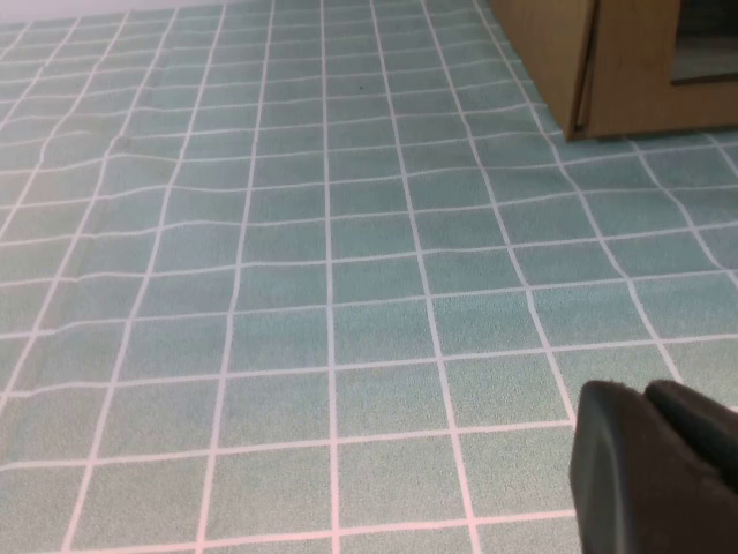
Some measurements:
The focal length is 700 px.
(1) Do you think the box located at [611, 64] or the point at [82, 305] is closer to the camera?
Solution: The point at [82, 305]
(2) Okay, the point at [476, 67] versus the point at [311, 502]: which one's closer to the camera?
Solution: The point at [311, 502]
(3) What is the depth value of the point at [566, 110]? I need it in centimeters.
Solution: Roughly 45 cm
